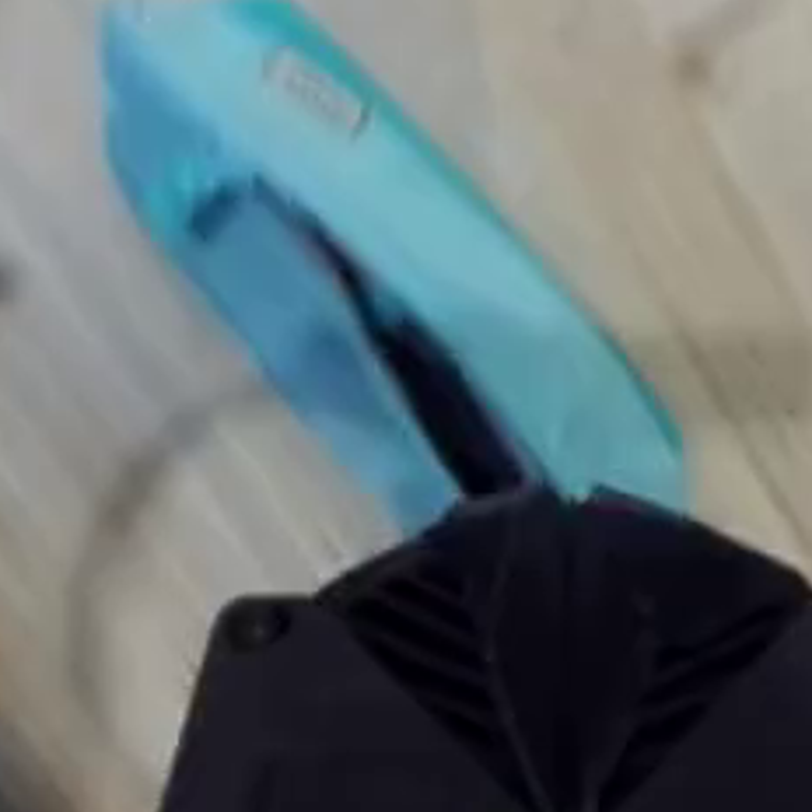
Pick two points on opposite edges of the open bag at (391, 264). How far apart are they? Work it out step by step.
Real span ≈ 8.6 cm
Endpoints: (264, 379), (474, 189)
Span in pixels = √((474 - 264)² + (379 - 189)²) = 283 px
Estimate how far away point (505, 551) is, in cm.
17.8
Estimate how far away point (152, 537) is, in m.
0.424
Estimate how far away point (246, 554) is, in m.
0.428
